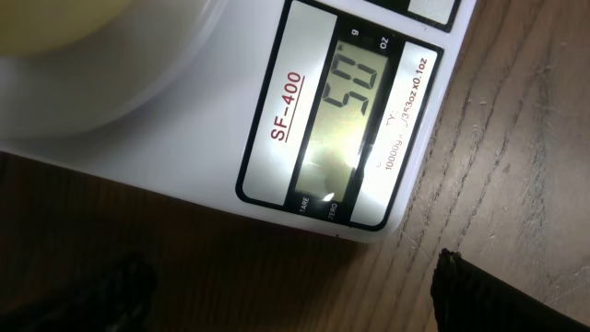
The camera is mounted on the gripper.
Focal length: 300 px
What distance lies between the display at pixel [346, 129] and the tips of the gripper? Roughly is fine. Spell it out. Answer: five centimetres
